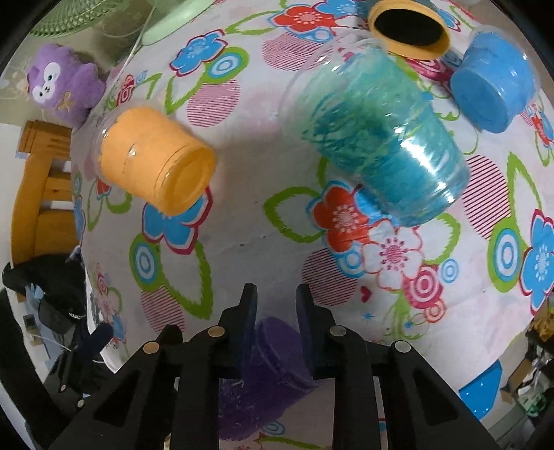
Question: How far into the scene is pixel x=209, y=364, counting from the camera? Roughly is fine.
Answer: 6 cm

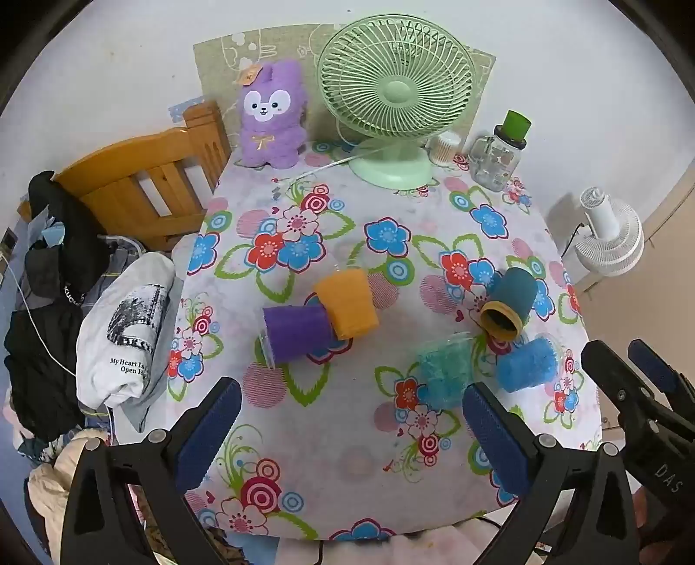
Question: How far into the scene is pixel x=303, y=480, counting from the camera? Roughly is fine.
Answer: 26 cm

